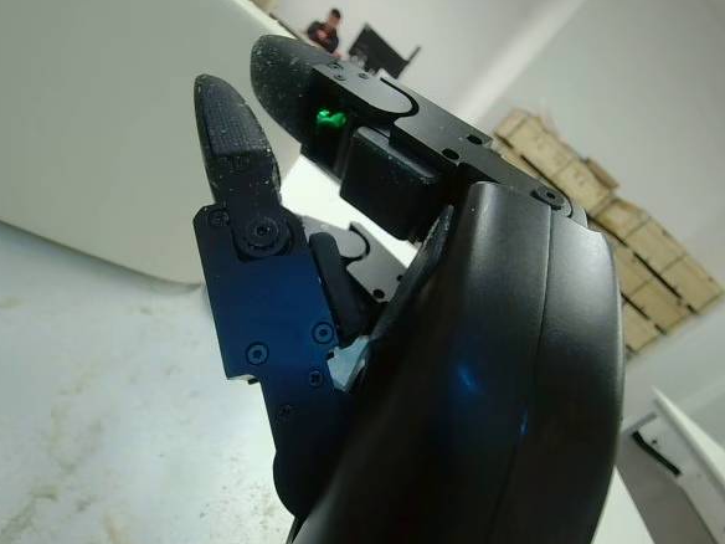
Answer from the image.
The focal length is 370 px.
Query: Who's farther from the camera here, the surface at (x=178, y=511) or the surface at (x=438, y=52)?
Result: The surface at (x=438, y=52)
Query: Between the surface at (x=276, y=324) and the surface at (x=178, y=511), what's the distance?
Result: Approx. 158 millimetres
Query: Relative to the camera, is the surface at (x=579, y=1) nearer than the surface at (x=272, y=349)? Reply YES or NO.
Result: NO
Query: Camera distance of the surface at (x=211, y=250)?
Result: Approx. 76 millimetres
